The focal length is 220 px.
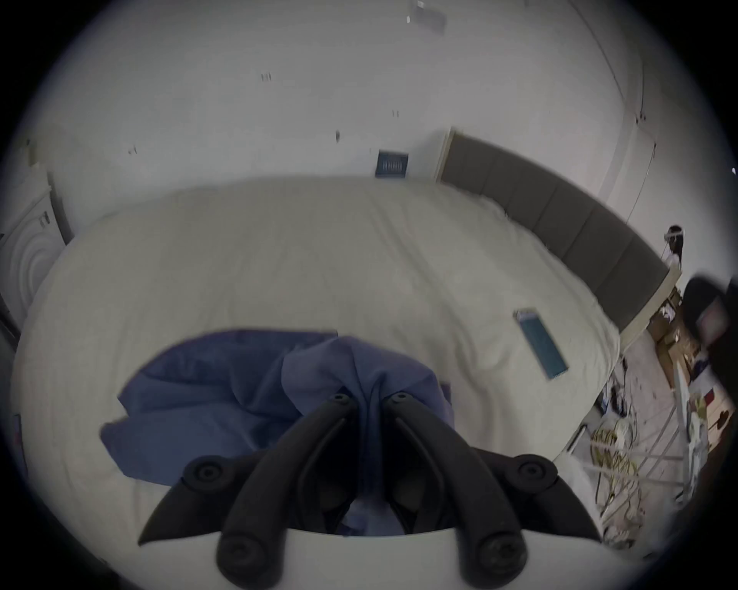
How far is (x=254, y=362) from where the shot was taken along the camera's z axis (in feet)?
0.71

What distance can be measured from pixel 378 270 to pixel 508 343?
278 mm

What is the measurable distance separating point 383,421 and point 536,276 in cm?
63.0

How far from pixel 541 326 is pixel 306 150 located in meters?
1.07

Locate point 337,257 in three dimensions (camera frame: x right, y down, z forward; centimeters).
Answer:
(-6.2, -7.4, 41.5)

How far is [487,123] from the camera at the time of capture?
0.95m

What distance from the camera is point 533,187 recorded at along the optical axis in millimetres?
591

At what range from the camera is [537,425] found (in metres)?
0.23

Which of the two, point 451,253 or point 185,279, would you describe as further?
point 451,253

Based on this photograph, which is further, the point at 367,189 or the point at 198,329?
the point at 367,189

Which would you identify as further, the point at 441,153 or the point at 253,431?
the point at 441,153

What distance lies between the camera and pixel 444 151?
3.198ft

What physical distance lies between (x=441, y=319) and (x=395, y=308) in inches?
3.14

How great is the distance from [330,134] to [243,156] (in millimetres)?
400

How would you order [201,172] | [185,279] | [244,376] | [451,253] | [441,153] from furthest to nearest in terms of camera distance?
[441,153], [201,172], [451,253], [185,279], [244,376]

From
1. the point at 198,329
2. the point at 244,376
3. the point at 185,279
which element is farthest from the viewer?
the point at 185,279

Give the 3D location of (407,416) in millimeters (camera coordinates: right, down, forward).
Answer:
(14, 45, 73)

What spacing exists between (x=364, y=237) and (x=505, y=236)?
481mm

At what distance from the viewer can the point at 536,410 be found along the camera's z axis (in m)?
0.25

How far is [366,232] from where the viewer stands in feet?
1.64

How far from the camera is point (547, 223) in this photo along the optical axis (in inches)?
22.60

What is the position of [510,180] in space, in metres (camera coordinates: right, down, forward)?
(0.561, -0.462, 0.676)

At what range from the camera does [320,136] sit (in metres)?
0.80
